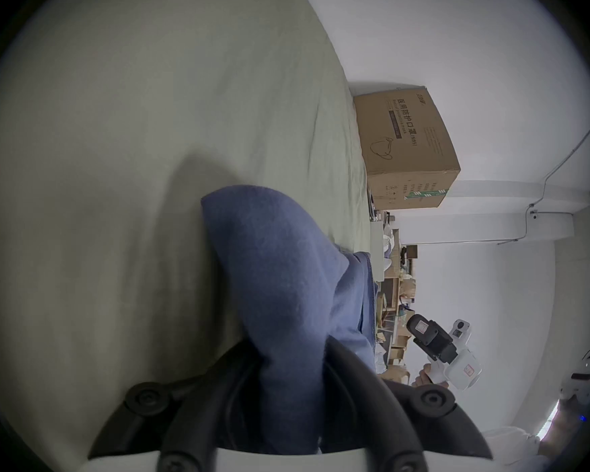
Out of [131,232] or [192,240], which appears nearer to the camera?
[131,232]

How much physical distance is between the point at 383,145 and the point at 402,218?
8.535 feet

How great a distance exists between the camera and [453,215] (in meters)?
2.604

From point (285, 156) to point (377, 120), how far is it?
1043mm

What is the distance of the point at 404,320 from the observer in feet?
8.015

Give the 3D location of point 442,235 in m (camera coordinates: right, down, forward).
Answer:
(2.540, -0.030, 2.673)

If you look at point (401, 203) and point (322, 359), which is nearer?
point (322, 359)

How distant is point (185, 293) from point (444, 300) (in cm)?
368.9

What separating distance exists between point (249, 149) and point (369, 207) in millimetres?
852

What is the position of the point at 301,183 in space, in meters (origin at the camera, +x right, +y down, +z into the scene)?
(0.006, -0.047, 0.165)

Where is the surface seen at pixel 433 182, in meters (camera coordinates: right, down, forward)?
(0.720, -0.282, 0.801)

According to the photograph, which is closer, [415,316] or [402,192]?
[415,316]

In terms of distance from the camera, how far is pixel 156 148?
0.174 feet

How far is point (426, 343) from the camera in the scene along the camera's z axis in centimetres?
24.6

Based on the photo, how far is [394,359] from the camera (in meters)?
2.649

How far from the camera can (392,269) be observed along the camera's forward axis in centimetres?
176.6

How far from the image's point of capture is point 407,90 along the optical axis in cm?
81.4

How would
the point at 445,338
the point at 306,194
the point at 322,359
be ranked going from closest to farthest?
the point at 322,359, the point at 306,194, the point at 445,338

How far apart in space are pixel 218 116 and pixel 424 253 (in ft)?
11.607

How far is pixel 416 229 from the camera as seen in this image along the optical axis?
289.3cm

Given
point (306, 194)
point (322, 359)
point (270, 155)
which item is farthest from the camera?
point (306, 194)

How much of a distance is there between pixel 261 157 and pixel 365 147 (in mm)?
952

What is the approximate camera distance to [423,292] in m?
2.683
